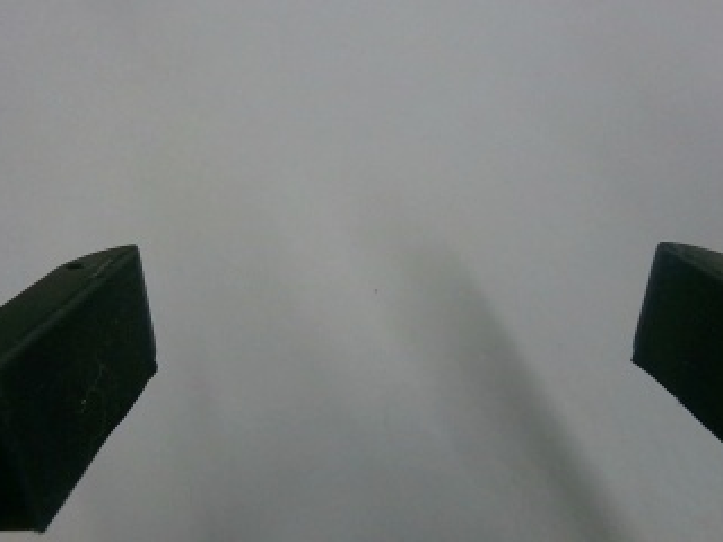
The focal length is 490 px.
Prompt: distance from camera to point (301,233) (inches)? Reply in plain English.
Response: The camera sees point (301,233) at a depth of 7.0in.

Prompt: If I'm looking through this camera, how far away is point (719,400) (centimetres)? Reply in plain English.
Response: Seen from the camera, point (719,400) lies at a depth of 7.5cm.

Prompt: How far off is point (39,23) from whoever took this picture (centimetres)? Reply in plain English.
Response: Along the camera's viewing axis, point (39,23) is 22.4cm out.

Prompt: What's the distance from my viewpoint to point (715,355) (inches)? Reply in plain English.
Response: Looking through the camera, point (715,355) is about 3.0in away.

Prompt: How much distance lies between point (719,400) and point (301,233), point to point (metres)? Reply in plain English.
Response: The direct distance between point (719,400) and point (301,233) works out to 0.133m.

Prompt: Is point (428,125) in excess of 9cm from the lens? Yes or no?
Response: yes

